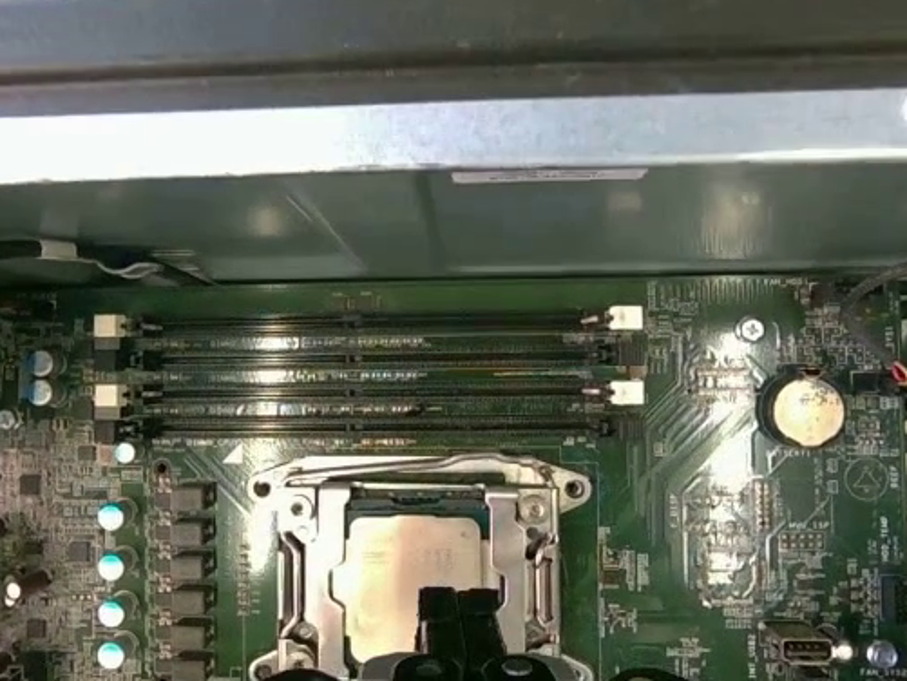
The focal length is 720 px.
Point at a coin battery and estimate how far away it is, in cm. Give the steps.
Location: (797, 408)
Edges: (759, 409), (846, 409)
Size in the image = 846 - 759 = 87 px
Physical size ≈ 2.4 cm
Depth = focal length · physical size / size in the image = 720 · 2.4 / 87 = 19.9 cm
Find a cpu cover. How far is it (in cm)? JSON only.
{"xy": [542, 520], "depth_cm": 20.8}
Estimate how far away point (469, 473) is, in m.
0.21
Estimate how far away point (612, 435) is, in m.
0.21
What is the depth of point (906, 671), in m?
0.20
